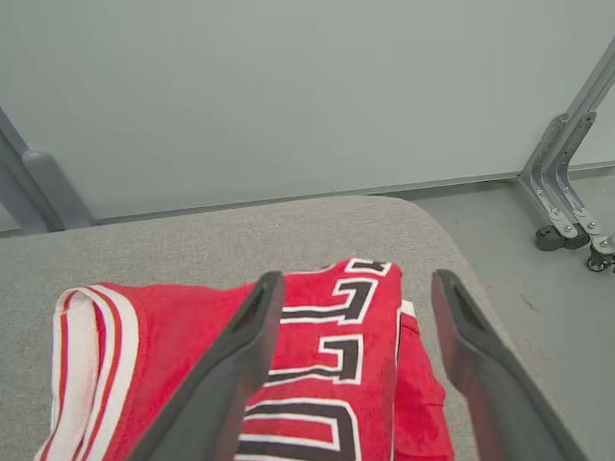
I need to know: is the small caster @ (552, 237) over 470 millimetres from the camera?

yes

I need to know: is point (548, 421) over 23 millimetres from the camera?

yes

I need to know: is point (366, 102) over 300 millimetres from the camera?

yes

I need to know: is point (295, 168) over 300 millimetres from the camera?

yes

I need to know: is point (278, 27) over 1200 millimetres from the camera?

no

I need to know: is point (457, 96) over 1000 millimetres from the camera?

no

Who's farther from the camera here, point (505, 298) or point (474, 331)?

point (505, 298)

